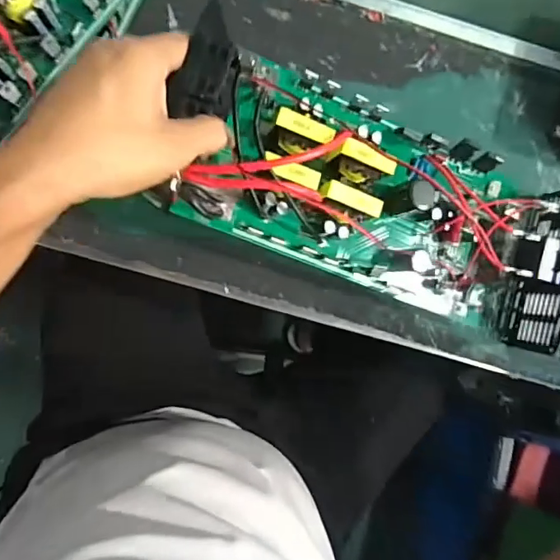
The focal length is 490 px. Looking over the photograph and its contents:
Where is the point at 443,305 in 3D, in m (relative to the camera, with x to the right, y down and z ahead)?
(0.129, 0.020, 0.383)

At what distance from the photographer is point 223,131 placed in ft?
0.941

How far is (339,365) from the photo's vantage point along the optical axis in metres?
0.595

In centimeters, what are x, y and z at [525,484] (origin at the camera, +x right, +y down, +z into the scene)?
(50.0, 41.6, 99.8)

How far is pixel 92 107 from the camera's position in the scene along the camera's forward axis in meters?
0.240

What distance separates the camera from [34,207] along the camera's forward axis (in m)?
0.234

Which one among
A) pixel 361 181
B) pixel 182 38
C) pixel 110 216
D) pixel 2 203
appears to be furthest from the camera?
pixel 110 216

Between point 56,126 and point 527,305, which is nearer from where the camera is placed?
point 56,126

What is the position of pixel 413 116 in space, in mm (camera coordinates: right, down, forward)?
(115, -140, 413)

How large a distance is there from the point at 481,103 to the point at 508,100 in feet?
0.089

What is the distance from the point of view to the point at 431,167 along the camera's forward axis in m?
0.380

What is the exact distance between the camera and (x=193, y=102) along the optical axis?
1.000ft

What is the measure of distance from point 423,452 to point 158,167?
3.171ft

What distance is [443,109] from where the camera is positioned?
415mm

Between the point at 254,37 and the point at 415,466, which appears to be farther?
the point at 415,466

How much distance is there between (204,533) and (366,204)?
25.2cm

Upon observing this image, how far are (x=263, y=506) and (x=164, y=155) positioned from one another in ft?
0.937

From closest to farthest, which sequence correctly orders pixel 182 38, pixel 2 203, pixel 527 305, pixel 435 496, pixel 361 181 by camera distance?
pixel 2 203 → pixel 182 38 → pixel 361 181 → pixel 527 305 → pixel 435 496

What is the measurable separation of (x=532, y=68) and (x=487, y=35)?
5.0 cm

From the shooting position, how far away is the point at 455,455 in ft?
3.260

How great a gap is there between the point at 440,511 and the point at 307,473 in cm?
56.8

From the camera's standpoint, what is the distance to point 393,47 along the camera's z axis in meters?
0.420

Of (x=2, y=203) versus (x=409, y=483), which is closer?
(x=2, y=203)
